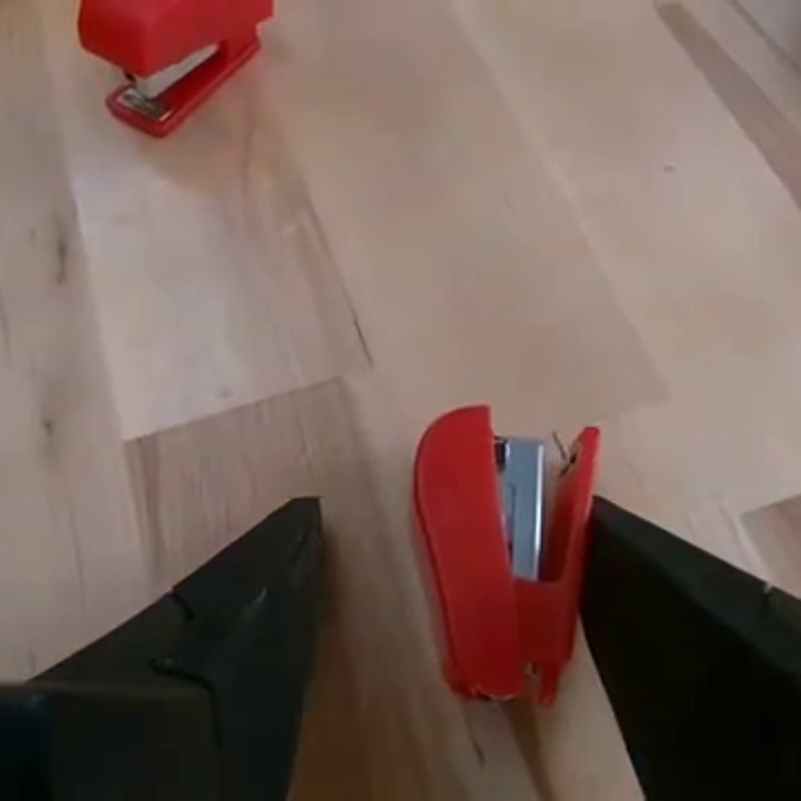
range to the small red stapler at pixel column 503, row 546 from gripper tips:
0.6 in
